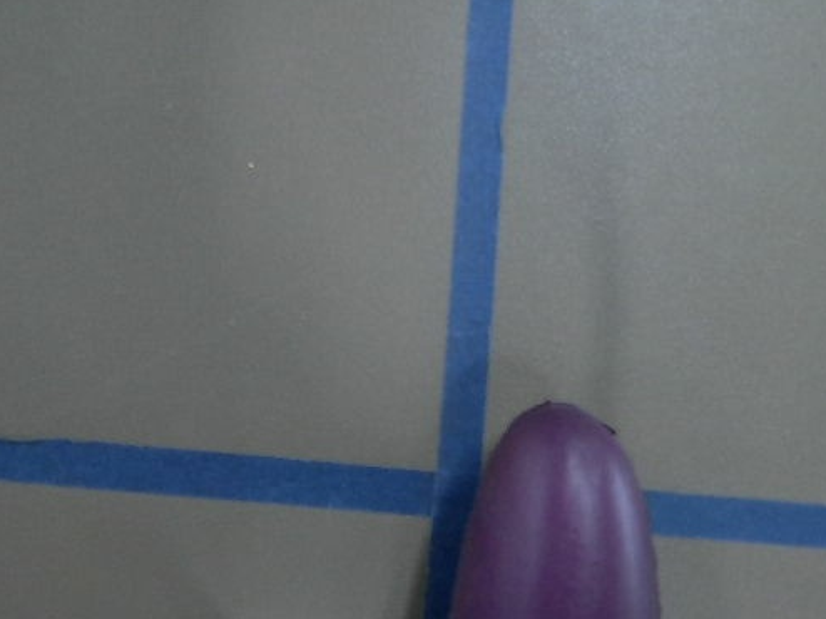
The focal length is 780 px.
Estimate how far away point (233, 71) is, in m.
0.17
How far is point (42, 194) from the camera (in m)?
0.17
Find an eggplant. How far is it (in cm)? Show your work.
Position in the image: (555, 613)
Opposite edges: (459, 575), (657, 593)
Size in pixels = sqrt((657 - 459)^2 + (593 - 575)^2) = 199 px
Actual size ≈ 3.8 cm
Distance = focal length * actual size / size in pixels = 780 * 3.8 / 199 = 14.9 cm
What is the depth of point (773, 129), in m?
0.18
